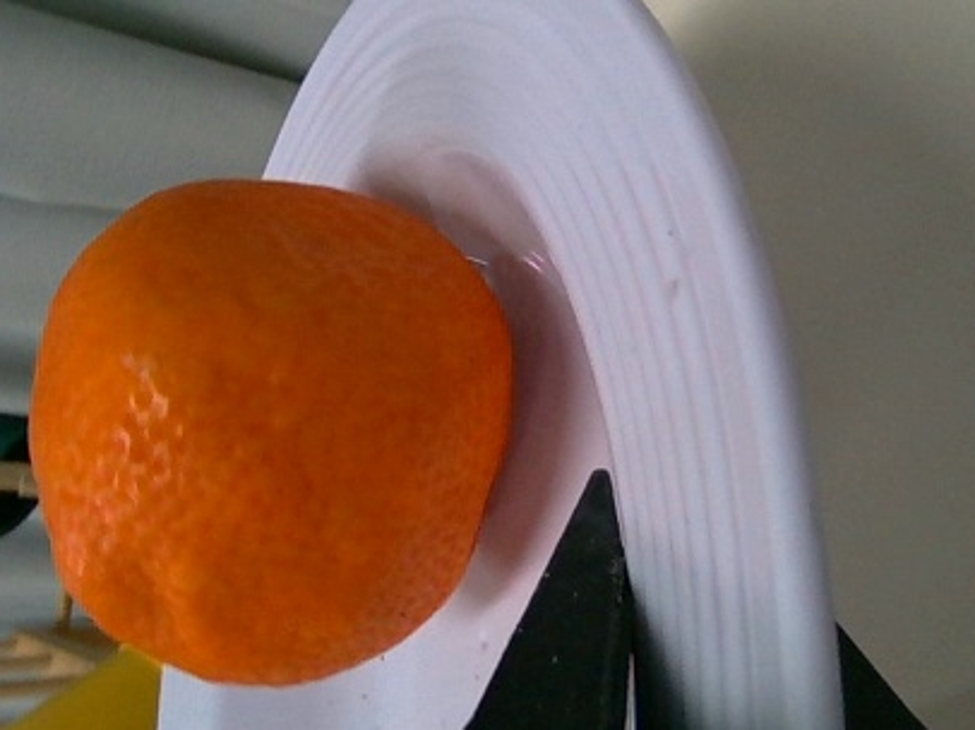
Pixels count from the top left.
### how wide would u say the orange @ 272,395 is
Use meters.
0.062 m.

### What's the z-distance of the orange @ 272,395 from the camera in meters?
0.110 m.

